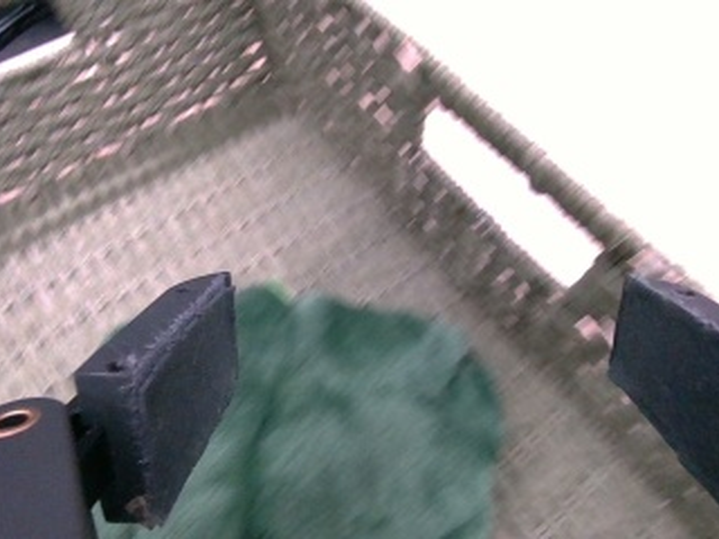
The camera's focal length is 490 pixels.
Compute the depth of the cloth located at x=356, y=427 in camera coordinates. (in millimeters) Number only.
207
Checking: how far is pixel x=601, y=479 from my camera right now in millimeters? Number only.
202
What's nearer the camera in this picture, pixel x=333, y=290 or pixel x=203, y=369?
pixel x=203, y=369
